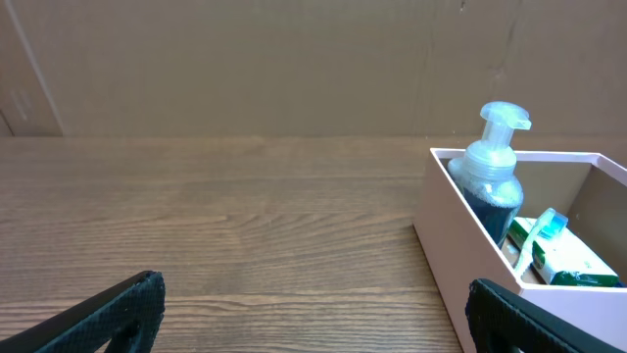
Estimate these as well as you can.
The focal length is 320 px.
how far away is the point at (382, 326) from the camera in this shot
The distance from the camera to the point at (382, 326) is 0.275 m.

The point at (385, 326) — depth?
The point at (385, 326) lies at roughly 0.275 m from the camera.

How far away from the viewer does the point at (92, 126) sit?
The estimated depth of the point at (92, 126) from the camera is 0.583 m.

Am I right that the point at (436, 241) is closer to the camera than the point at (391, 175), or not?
yes

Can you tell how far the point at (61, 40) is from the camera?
Measured from the camera, the point at (61, 40) is 0.505 m away.

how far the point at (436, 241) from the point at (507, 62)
distance from the point at (436, 241) to the point at (507, 62) is roughly 0.439 m

